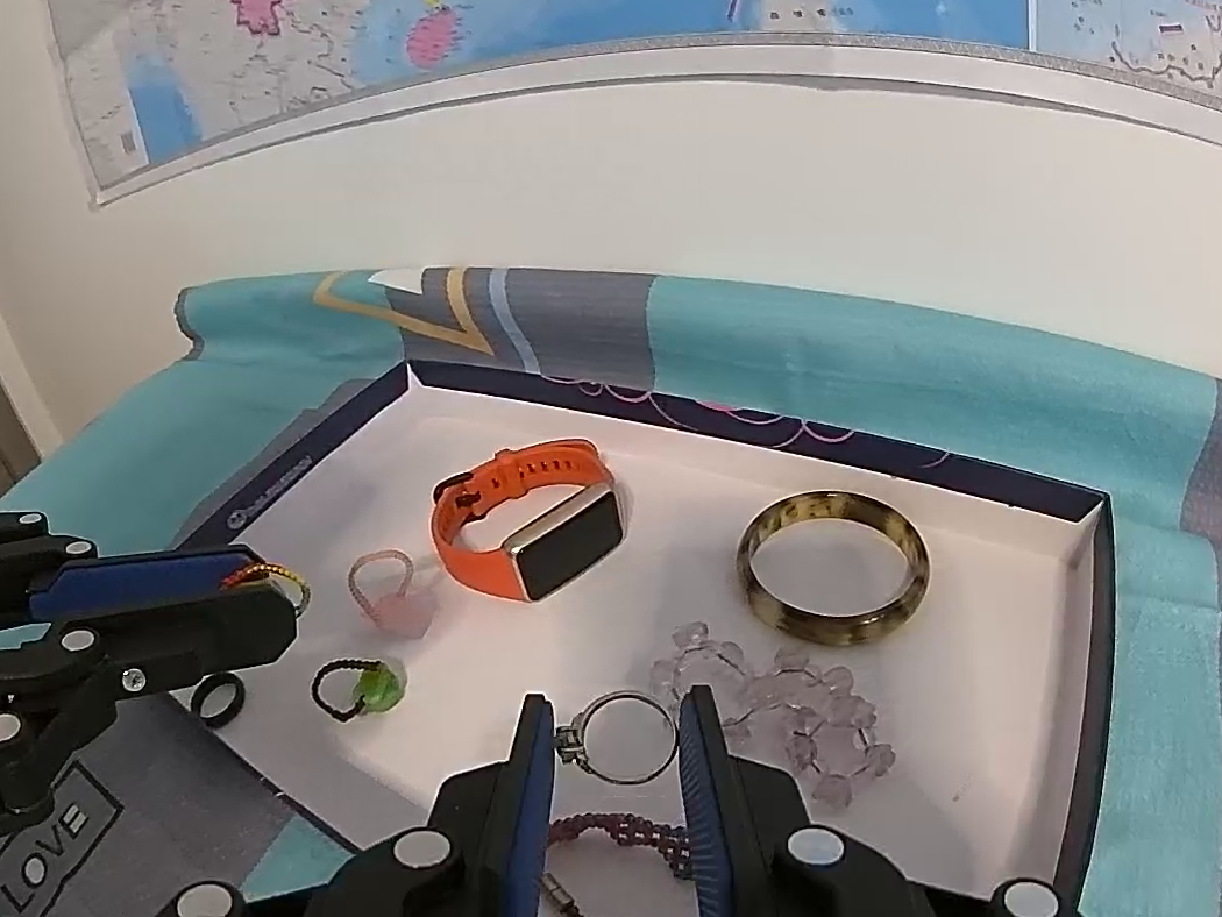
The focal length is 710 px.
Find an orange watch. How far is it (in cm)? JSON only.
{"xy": [583, 526], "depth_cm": 22.8}
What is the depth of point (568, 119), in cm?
29.1
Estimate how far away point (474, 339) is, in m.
0.376
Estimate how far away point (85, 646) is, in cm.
10.4
